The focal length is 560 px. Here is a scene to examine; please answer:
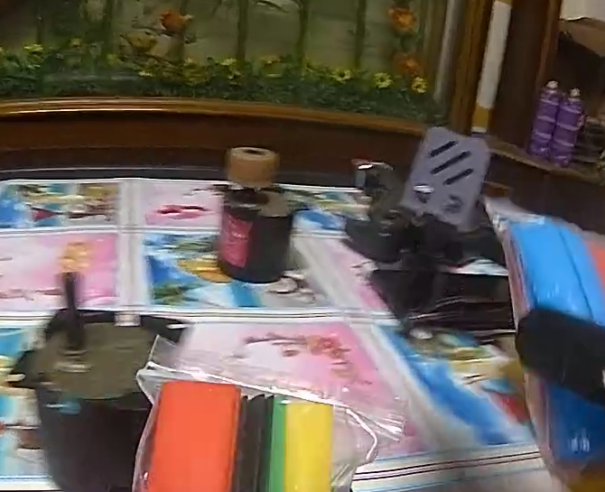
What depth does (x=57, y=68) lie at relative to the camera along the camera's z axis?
1.19 meters

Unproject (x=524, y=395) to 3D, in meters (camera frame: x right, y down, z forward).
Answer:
(0.144, 0.089, 0.327)

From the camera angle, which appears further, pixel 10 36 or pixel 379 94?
pixel 379 94

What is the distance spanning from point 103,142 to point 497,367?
1065 mm

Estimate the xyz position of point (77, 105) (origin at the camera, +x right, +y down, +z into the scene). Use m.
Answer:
(-0.487, -0.332, 1.146)

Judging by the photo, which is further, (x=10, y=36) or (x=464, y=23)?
(x=464, y=23)

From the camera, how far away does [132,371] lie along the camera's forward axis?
194 mm

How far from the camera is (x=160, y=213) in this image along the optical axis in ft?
1.68

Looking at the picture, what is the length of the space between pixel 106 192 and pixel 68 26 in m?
0.85

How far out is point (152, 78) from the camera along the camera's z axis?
124.5cm

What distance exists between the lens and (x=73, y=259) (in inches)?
15.69

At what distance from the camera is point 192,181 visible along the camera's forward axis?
0.62 m

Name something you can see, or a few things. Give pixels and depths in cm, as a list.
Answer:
- black motor [90, 417]: 17.8 cm
- cork [252, 168]: 38.5 cm
- phone stand [451, 182]: 45.0 cm

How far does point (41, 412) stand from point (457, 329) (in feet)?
0.95

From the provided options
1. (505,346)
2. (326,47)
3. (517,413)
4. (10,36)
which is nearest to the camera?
(517,413)

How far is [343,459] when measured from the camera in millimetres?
115

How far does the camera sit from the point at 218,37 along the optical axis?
4.249 ft

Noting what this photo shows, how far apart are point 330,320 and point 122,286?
14.6 centimetres
